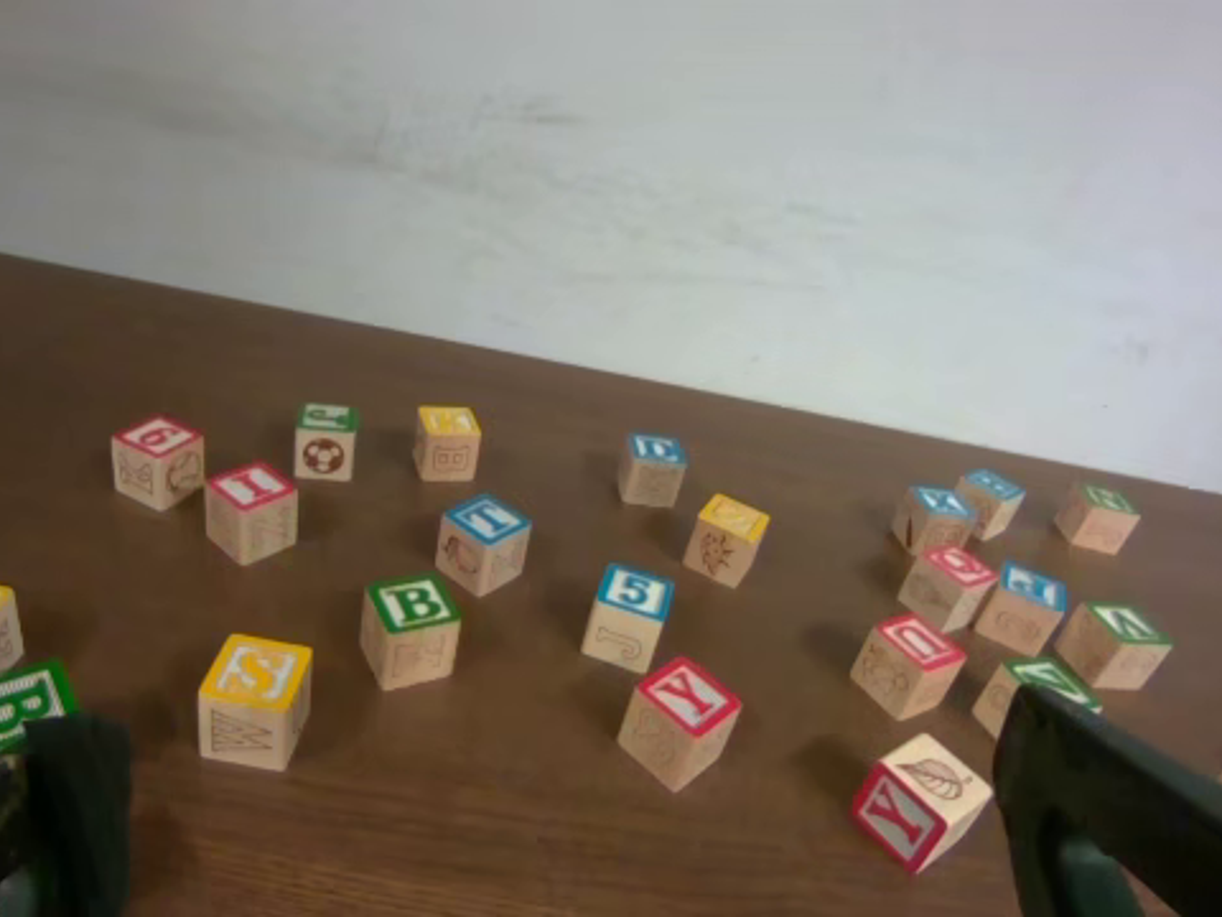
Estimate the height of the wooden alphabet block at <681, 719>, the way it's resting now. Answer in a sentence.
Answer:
The wooden alphabet block at <681, 719> rises 1.2 in from the work surface.
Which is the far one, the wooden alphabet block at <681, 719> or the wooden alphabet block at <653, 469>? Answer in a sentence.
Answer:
From the camera's viewpoint, the farther of the wooden alphabet block at <681, 719> and the wooden alphabet block at <653, 469> is the wooden alphabet block at <653, 469>.
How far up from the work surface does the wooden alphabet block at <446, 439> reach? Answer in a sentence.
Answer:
As it sits, the wooden alphabet block at <446, 439> is 1.2 in tall.
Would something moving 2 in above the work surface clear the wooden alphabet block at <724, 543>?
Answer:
yes
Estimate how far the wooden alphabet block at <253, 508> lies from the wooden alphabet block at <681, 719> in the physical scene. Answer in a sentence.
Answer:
The vector from the wooden alphabet block at <681, 719> to the wooden alphabet block at <253, 508> has a length of 7.8 in.
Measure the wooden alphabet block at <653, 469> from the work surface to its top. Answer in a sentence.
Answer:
The wooden alphabet block at <653, 469> stands 1.2 in high.
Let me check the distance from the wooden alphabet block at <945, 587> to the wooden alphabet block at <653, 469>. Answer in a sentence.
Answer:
Going straight from the wooden alphabet block at <945, 587> to the wooden alphabet block at <653, 469> covers 6.3 in.
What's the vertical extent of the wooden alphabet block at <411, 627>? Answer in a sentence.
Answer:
The wooden alphabet block at <411, 627> stands 1.2 in high.
